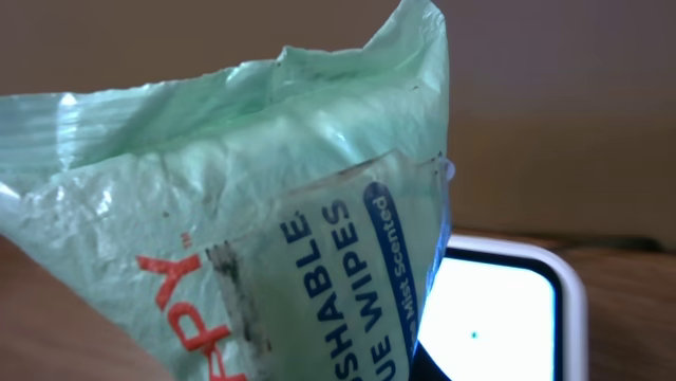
what depth is the spot at pixel (290, 24) at
No need to be exact. Reply in plain English.
In camera coordinates, the spot at pixel (290, 24) has a depth of 7 inches.
Tell me which of the spot at pixel (48, 310) and the spot at pixel (78, 85) is more distant from the lens. Reply in plain English.
Of the spot at pixel (48, 310) and the spot at pixel (78, 85), the camera is farther from the spot at pixel (48, 310).
checking depth order, the spot at pixel (31, 351) or the spot at pixel (559, 70) nearer the camera? Reply in plain English.
The nearer to the camera, of the spot at pixel (31, 351) and the spot at pixel (559, 70), is the spot at pixel (559, 70).
Depth-wise, the spot at pixel (462, 54) or the spot at pixel (93, 32): which comes first? Reply in plain English.
Measured from the camera, the closer of the spot at pixel (462, 54) and the spot at pixel (93, 32) is the spot at pixel (462, 54).
Between the spot at pixel (559, 70) and the spot at pixel (48, 310), how far is it? No need to be exact. Reply in plain English.
The spot at pixel (48, 310) and the spot at pixel (559, 70) are 19 inches apart.
